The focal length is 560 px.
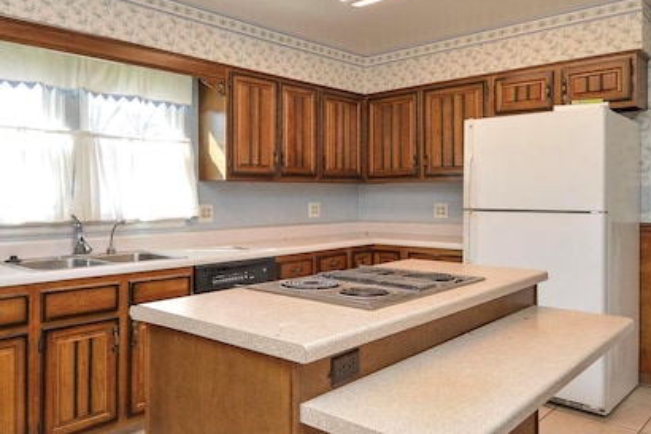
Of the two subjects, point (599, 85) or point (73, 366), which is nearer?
point (73, 366)

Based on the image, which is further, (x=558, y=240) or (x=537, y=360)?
(x=558, y=240)

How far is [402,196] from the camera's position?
4955 mm

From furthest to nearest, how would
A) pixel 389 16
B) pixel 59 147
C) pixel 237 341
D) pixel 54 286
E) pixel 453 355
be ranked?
pixel 389 16 → pixel 59 147 → pixel 54 286 → pixel 453 355 → pixel 237 341

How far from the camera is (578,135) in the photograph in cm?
319

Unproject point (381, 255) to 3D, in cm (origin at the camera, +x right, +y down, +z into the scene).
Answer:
(42, 28, 431)

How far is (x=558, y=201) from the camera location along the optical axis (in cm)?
329

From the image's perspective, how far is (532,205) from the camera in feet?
11.1

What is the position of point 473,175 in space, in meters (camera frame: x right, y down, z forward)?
(0.95, -0.27, 3.64)

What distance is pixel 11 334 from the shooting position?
242 centimetres

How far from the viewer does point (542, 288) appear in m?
3.34

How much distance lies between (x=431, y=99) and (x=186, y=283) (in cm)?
243

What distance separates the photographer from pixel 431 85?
14.3 ft

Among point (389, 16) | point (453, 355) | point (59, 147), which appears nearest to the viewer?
point (453, 355)

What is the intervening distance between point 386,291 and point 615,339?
0.76 metres

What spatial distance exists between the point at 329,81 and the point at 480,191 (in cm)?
165

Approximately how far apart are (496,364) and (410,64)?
3453mm

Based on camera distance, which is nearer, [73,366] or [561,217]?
[73,366]

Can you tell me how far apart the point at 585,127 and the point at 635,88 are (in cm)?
62

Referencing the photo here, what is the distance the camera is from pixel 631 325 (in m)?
2.03

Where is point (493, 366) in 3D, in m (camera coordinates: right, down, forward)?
(0.46, 0.41, 1.58)

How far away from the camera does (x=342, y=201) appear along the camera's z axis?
200 inches

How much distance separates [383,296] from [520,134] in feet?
6.73
